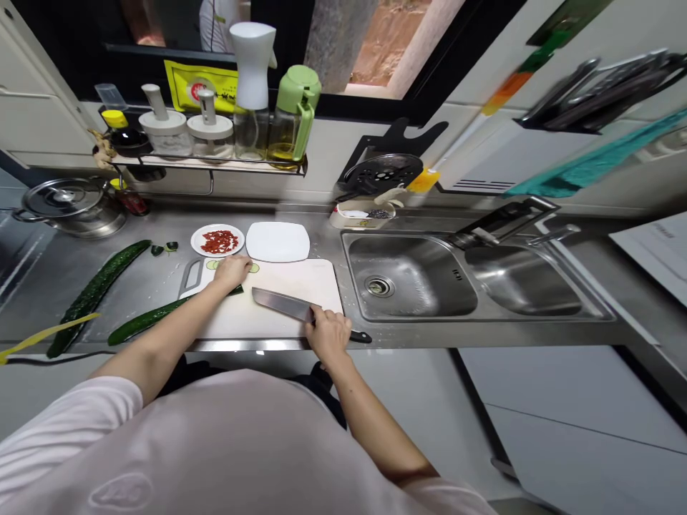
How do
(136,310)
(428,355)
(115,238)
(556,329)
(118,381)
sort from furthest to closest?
1. (428,355)
2. (556,329)
3. (115,238)
4. (136,310)
5. (118,381)

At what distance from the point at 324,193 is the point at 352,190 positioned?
0.339 ft

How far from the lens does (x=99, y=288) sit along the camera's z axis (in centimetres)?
37.8

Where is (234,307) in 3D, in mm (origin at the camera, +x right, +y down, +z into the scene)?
(-249, 157, 484)

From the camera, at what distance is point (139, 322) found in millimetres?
371

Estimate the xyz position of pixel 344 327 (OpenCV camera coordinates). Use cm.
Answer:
(-0.2, 18.3, 47.3)

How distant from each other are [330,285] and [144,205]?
61.3cm

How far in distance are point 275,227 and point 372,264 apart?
1.510 feet

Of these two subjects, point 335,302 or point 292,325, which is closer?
point 292,325

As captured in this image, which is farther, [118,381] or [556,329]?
[556,329]

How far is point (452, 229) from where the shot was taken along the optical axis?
3.324ft

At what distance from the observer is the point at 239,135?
0.371m

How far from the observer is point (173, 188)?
0.557m

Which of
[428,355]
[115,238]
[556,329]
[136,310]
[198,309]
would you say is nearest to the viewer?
[198,309]

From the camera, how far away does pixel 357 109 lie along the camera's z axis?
579 mm

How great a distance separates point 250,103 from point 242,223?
42.7cm

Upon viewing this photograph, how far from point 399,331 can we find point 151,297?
24.06 inches

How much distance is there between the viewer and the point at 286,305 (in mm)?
518

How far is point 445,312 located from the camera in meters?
0.912

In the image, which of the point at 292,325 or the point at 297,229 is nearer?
the point at 292,325

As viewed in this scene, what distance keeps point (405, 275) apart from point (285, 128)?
78.7 cm

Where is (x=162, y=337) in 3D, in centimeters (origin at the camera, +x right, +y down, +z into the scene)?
(-24.9, 15.2, 26.4)

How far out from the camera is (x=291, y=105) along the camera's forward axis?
0.333 meters
